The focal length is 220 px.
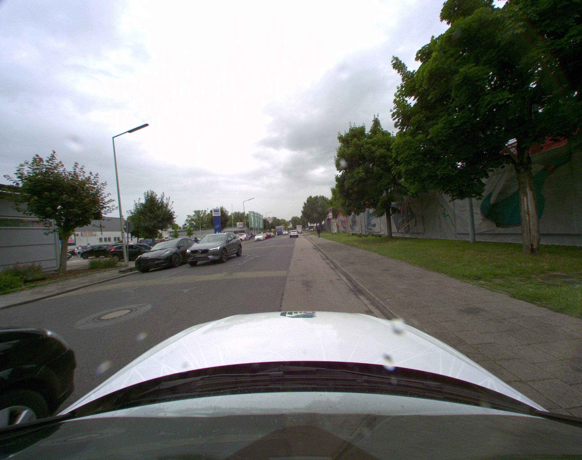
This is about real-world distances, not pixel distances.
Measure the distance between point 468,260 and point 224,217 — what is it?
124ft

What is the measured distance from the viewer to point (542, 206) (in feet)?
25.9

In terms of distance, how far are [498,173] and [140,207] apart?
2724 centimetres

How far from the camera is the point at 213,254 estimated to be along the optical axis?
11187mm

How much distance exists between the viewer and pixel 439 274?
553 centimetres

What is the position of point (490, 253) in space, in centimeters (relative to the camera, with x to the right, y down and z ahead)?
(631, 77, 704)

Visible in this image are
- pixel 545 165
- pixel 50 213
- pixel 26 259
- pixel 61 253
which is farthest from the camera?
pixel 26 259

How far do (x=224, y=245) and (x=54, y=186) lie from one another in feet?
31.4

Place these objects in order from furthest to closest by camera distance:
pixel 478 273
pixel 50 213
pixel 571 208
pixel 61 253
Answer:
pixel 61 253 > pixel 50 213 > pixel 571 208 > pixel 478 273

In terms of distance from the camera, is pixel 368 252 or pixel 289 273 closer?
pixel 289 273

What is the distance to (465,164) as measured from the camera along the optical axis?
26.7 ft

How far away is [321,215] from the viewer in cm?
5983

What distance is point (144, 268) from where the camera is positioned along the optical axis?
35.7 feet

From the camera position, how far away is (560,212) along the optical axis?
24.3 ft

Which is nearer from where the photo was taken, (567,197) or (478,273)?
(478,273)

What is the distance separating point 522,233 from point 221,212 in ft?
130

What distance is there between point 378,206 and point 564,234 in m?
7.87

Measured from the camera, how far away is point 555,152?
741 centimetres

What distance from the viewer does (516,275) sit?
4.85 m

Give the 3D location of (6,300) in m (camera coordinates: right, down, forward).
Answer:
(-9.72, 2.39, 7.33)

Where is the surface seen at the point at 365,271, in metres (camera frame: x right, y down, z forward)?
(2.19, 1.32, 6.81)

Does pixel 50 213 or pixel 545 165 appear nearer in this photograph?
pixel 545 165

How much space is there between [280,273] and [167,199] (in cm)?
1989
